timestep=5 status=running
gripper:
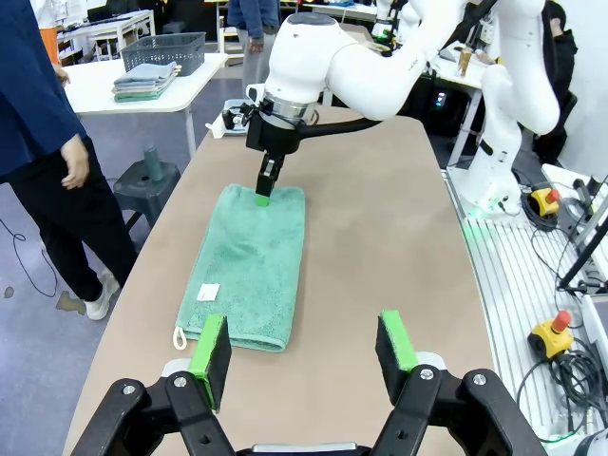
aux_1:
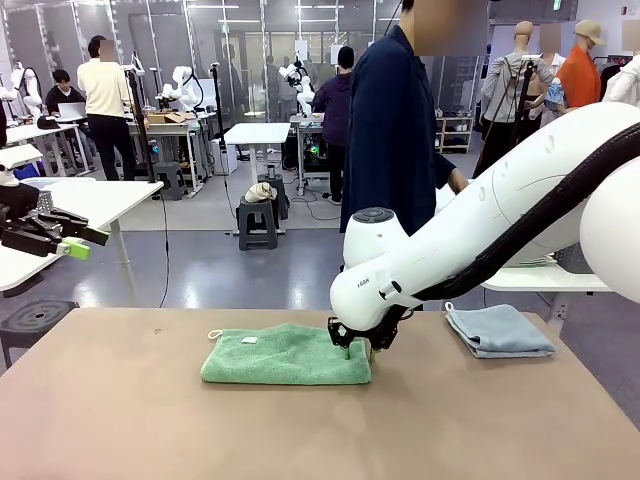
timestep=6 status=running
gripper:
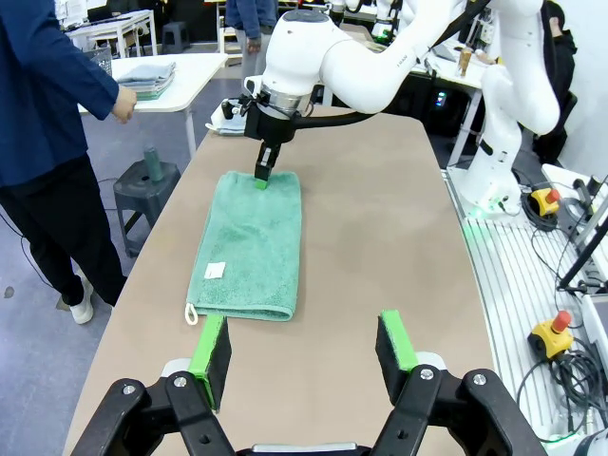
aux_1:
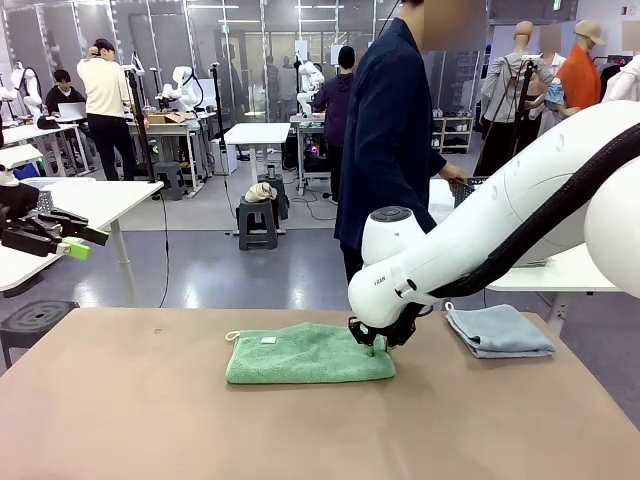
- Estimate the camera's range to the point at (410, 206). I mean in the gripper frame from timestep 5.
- approximately 69.4 cm
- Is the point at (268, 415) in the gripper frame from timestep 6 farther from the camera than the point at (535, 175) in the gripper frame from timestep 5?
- no
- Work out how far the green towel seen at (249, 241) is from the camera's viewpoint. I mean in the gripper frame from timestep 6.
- approximately 59.6 cm
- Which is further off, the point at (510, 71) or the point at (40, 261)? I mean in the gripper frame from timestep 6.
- the point at (40, 261)
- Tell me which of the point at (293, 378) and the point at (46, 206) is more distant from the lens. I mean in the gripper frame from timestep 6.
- the point at (46, 206)
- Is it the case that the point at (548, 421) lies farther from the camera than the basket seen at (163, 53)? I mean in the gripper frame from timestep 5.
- no
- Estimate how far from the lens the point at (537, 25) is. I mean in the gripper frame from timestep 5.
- approximately 46.0 cm
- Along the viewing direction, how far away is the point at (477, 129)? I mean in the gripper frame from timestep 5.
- approximately 254.7 cm
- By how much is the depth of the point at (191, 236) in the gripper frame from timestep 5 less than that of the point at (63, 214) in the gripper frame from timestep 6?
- 20.6 cm
